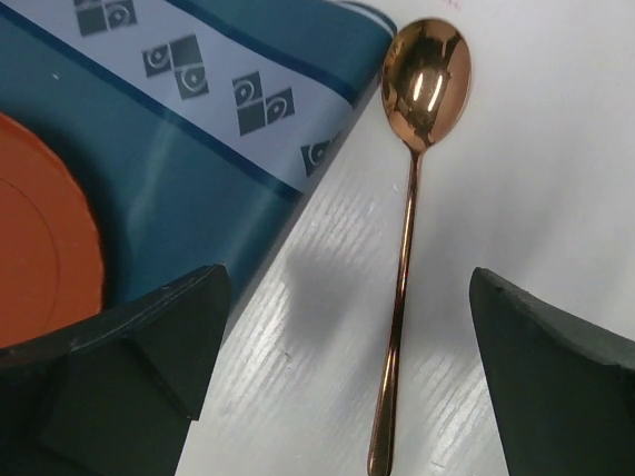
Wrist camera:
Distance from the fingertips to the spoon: 10 cm.
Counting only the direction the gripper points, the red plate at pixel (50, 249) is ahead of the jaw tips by 4 cm.
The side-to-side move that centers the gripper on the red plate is 15 cm to the left.
